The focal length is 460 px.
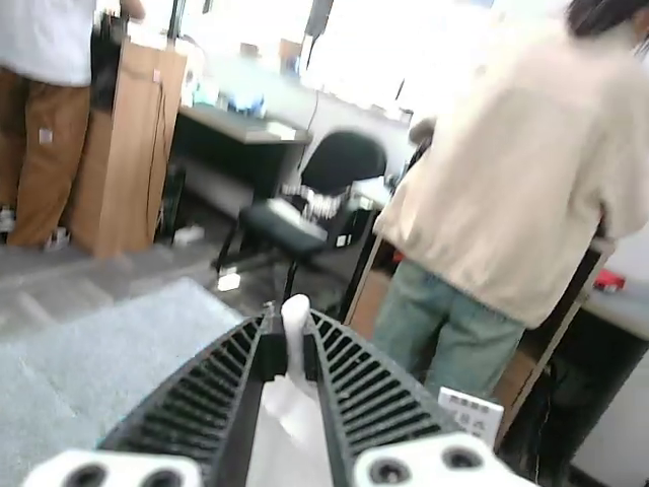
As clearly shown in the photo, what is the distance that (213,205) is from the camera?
8.962ft

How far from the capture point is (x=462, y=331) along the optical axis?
1.03 metres

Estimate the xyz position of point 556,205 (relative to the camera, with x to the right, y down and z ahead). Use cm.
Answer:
(46.6, -6.5, 89.1)

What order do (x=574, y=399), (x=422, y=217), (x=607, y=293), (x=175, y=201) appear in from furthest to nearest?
(x=175, y=201), (x=574, y=399), (x=607, y=293), (x=422, y=217)

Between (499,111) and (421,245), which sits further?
(421,245)

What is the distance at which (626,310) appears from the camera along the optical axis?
1.38m

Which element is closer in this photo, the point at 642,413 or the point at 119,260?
the point at 642,413

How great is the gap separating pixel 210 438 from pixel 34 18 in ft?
6.04

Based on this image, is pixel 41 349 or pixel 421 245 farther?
pixel 421 245

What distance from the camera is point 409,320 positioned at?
43.79 inches

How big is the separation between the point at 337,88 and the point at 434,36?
1.774 ft

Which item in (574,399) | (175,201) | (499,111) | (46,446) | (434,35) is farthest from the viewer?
(175,201)

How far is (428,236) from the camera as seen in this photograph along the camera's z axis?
1041 millimetres

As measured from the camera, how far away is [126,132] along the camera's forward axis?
191.6 centimetres

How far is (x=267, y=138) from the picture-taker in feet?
7.41

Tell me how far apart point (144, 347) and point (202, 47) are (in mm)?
2543

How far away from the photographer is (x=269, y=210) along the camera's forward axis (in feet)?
7.20

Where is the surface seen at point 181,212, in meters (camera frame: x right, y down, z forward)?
(-0.799, -0.160, 2.785)

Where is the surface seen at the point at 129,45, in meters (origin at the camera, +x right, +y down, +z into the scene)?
(-0.697, -0.733, 1.753)

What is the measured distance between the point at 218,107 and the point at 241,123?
276 millimetres

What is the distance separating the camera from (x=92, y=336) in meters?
0.64

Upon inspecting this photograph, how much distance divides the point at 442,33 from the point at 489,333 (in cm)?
158.6

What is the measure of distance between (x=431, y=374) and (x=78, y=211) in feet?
5.48
